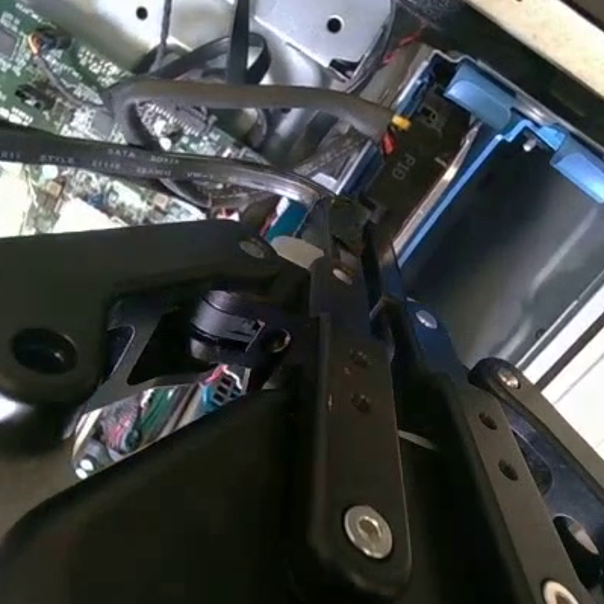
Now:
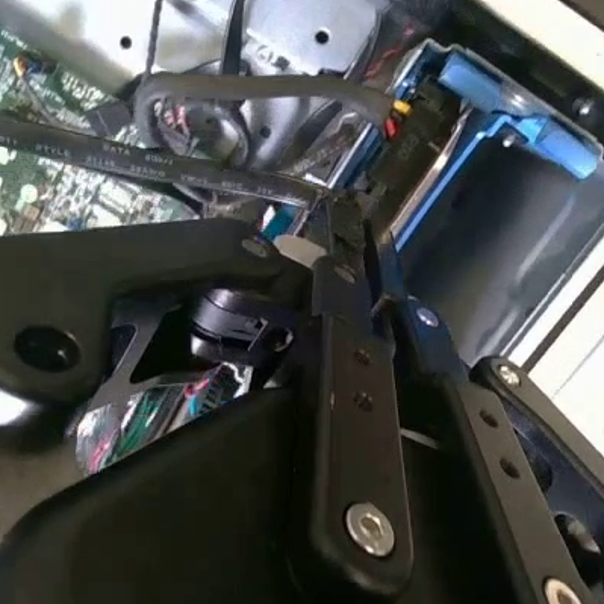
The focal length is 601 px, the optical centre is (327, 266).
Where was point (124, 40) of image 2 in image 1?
[140, 10]
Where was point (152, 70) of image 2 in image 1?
[167, 43]
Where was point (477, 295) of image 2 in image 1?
[491, 300]
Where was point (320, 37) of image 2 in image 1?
[332, 25]
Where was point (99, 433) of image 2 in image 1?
[118, 412]
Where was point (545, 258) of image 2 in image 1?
[560, 274]
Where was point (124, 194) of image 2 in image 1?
hidden
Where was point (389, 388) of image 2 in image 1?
on the gripper
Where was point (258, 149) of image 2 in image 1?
[277, 125]
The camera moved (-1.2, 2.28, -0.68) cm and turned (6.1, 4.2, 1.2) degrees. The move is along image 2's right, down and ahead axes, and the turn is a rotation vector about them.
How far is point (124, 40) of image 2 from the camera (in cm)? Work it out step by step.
In image 1: (140, 10)
Lens distortion: small
Without the rotation = (140, 10) rotated by (-6.1, -4.2, -1.2) degrees = (94, 81)
Parallax in y = 81 - 40 = 41 px
Pixels from centre = 81 - 266 = -185 px
Depth = (focal length * move down - pixels from centre * move ahead) / parallax = (601 * 2.28 - (-185) * (-0.68)) / 41 = (1370.28 - 125.8) / 41 = 1244.48 / 41 = 30.4 cm
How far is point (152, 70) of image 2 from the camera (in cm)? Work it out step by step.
In image 1: (167, 43)
Lens distortion: small
Without the rotation = (167, 43) rotated by (-6.1, -4.2, -1.2) degrees = (121, 113)
Parallax in y = 113 - 70 = 43 px
Pixels from centre = 113 - 266 = -153 px
Depth = (focal length * move down - pixels from centre * move ahead) / parallax = (601 * 2.28 - (-153) * (-0.68)) / 43 = (1370.28 - 104.04) / 43 = 1266.24 / 43 = 29.4 cm
